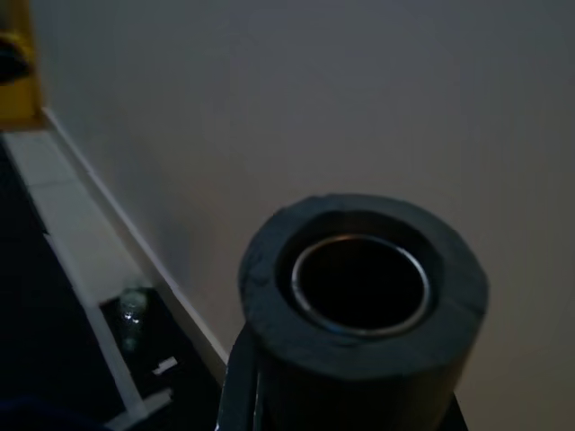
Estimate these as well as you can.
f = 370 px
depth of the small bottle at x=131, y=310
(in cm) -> 85.5 centimeters.
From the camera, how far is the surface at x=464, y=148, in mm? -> 345 millimeters.
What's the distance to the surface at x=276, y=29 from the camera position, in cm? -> 46.5 centimeters.
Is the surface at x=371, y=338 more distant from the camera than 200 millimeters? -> No.
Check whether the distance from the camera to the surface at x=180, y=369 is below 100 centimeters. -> Yes.
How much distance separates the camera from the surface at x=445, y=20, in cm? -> 32.8 centimeters.
